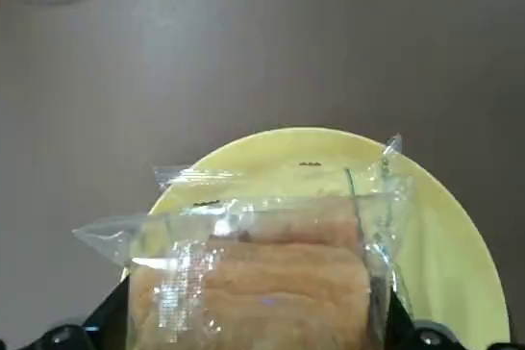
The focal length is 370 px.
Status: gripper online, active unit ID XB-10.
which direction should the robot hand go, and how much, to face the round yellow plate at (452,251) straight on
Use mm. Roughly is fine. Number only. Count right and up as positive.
(92, 2)
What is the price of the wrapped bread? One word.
Unknown
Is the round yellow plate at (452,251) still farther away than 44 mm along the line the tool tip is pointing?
no
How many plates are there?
Just one
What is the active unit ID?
XB-10
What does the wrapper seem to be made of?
It seems to be made of clear plastic.
